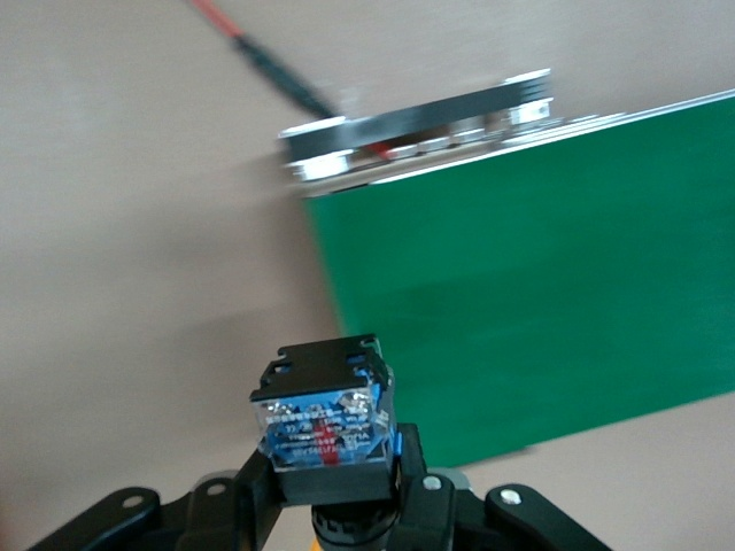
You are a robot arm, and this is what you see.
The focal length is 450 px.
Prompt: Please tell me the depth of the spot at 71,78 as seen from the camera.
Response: I'd estimate 8.4 inches.

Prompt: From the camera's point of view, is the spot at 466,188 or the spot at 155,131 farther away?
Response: The farther one is the spot at 155,131.

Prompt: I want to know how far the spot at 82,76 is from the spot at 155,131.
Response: Just about 1.6 inches.

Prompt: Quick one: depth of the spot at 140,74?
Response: It's roughly 8.5 inches from the lens.

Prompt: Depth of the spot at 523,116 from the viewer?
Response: I'd say 8.0 inches.

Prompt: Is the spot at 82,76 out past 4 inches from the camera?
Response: Yes

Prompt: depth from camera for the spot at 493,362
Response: 8.3 inches, roughly.

